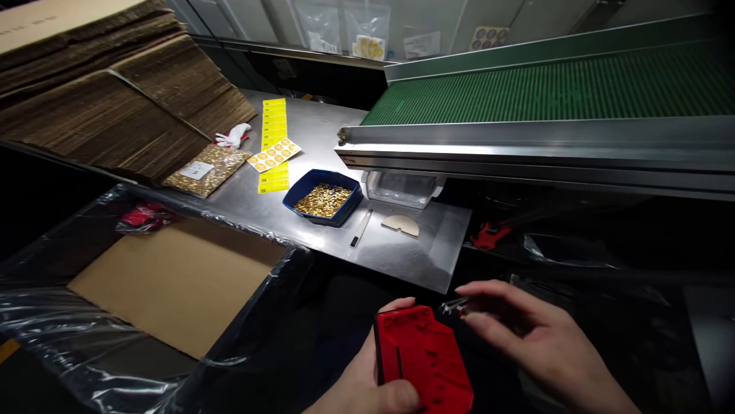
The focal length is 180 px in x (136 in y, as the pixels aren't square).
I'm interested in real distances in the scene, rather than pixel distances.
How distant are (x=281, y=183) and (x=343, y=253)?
33.9 cm

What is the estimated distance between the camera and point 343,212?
0.450 m

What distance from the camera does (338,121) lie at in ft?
2.233

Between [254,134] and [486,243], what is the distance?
37.52 inches

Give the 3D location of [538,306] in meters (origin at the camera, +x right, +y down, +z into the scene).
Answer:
(0.149, 0.120, 0.167)

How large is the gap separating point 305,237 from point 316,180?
21.6 cm

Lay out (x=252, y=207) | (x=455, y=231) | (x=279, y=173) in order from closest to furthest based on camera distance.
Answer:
1. (x=455, y=231)
2. (x=252, y=207)
3. (x=279, y=173)

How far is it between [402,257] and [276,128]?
29.03 inches

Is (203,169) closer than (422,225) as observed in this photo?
No

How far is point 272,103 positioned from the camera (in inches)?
29.76

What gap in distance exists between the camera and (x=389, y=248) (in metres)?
0.459

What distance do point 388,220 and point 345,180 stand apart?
0.181m

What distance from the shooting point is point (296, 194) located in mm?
481

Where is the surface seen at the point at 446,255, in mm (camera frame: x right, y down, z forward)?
(174, 156, 442)

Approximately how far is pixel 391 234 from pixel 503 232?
1.139ft

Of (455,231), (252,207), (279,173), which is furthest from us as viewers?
(279,173)

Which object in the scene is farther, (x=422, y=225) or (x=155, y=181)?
(x=155, y=181)

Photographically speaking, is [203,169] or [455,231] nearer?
[455,231]

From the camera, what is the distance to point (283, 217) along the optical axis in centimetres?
51.7

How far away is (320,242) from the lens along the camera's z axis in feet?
1.571

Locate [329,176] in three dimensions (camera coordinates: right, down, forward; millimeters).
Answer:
(-126, -110, 501)

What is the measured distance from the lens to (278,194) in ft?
1.758

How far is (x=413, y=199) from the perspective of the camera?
50.2 centimetres
